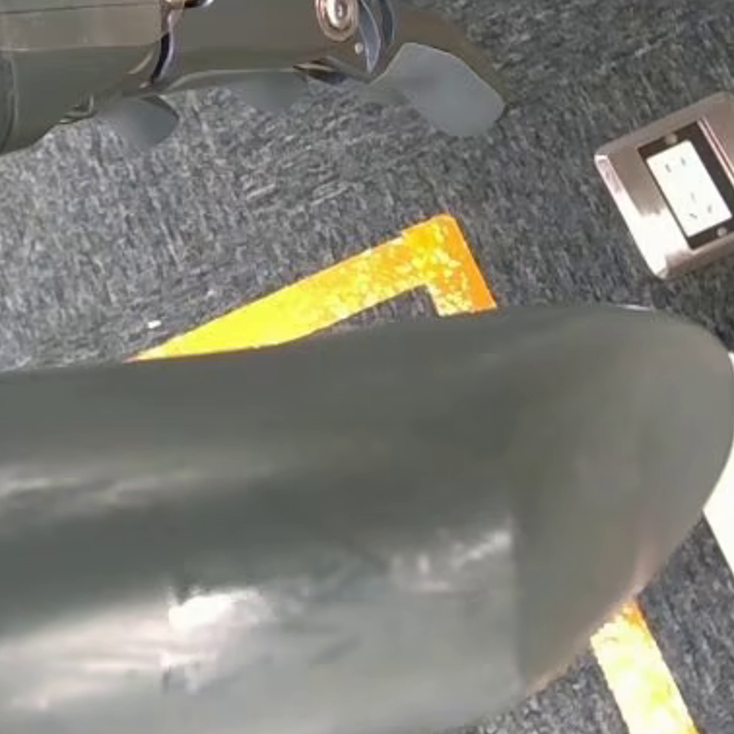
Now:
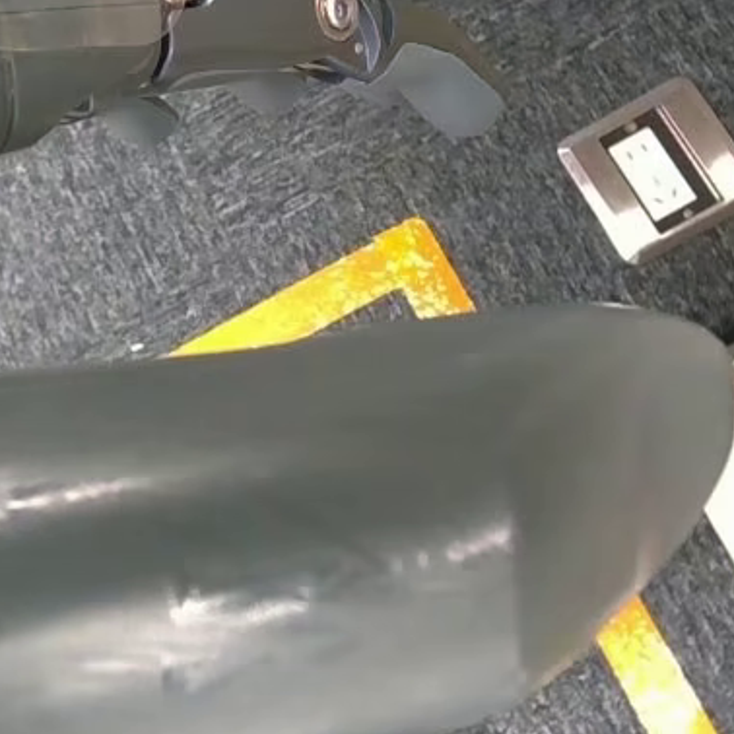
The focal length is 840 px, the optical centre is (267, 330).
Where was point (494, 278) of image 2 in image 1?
[519, 282]
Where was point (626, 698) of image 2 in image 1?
[618, 710]
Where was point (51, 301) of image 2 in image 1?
[70, 272]
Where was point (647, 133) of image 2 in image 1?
[687, 146]
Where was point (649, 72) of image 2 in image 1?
[694, 84]
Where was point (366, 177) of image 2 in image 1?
[397, 170]
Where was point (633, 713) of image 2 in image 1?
[624, 726]
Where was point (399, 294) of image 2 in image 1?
[422, 290]
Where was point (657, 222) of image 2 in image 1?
[689, 238]
